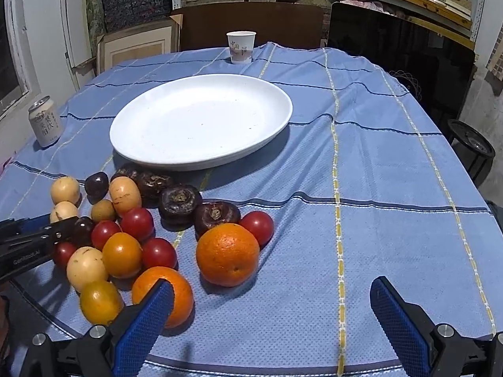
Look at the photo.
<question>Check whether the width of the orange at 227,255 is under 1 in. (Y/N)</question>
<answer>N</answer>
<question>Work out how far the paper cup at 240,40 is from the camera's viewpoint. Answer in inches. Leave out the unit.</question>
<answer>19.0</answer>
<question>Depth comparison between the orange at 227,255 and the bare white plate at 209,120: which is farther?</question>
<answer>bare white plate</answer>
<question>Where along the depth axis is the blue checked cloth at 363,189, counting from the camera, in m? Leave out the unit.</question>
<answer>0.262</answer>
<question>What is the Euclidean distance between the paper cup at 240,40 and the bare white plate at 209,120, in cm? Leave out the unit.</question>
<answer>32.4</answer>
